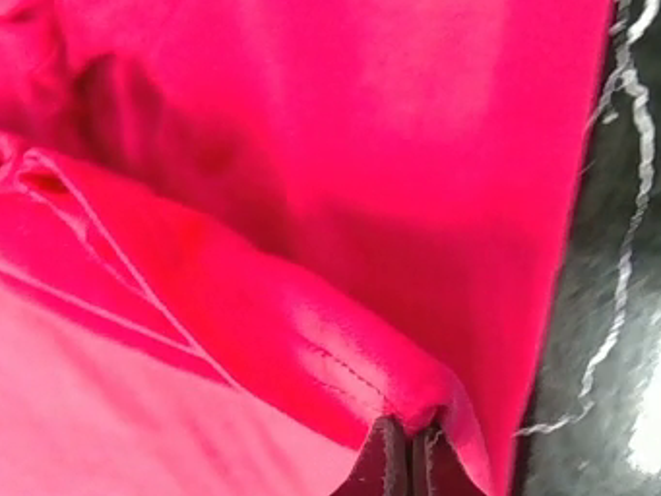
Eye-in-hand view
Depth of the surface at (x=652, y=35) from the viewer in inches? 6 inches
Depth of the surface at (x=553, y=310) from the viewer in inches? 7 inches
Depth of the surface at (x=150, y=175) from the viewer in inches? 9 inches
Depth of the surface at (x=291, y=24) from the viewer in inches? 8 inches
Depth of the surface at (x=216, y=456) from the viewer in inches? 10 inches
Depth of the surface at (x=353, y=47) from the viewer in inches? 7 inches
